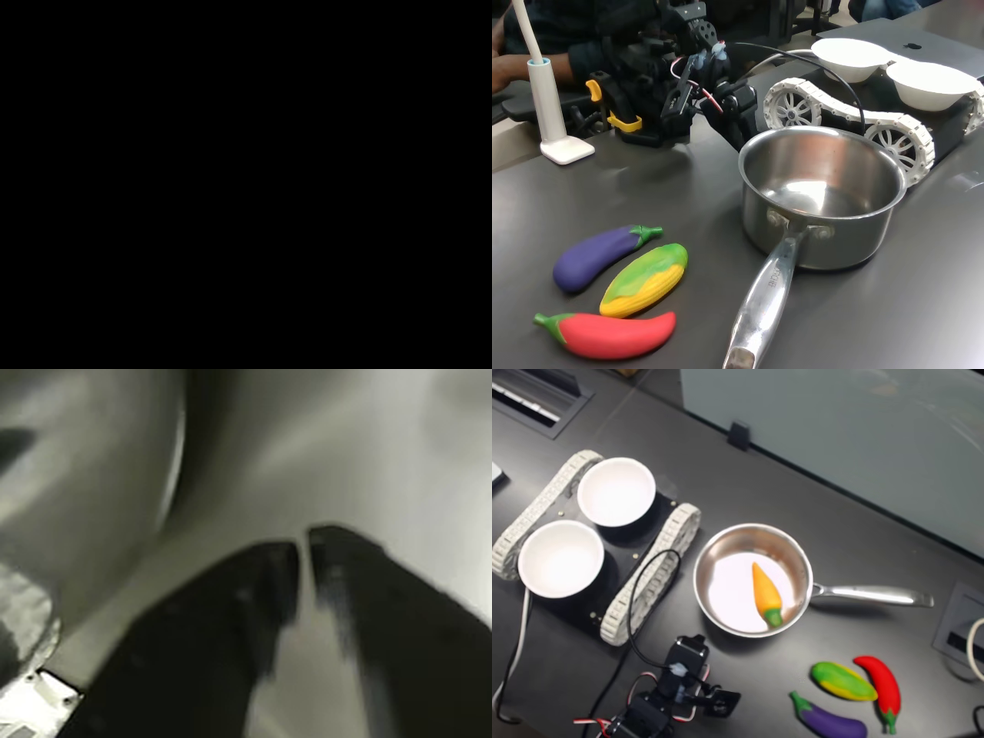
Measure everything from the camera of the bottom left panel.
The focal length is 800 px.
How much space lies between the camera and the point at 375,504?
0.512 feet

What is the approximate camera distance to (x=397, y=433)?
143 millimetres

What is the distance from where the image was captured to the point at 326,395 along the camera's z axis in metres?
0.15

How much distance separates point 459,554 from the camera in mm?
149

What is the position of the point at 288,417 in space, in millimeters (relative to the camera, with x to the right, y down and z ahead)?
(8, -28, 158)

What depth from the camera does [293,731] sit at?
0.22 metres

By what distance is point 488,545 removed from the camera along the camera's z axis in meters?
0.14

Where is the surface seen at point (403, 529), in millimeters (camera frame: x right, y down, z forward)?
(31, -5, 155)

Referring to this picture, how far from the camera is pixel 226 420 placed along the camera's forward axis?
0.17m

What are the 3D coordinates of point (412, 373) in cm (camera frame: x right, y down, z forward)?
(2.8, -3.2, 13.4)

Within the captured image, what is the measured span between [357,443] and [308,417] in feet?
0.04

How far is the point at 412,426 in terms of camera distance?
0.14 meters

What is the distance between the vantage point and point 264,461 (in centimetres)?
16.9
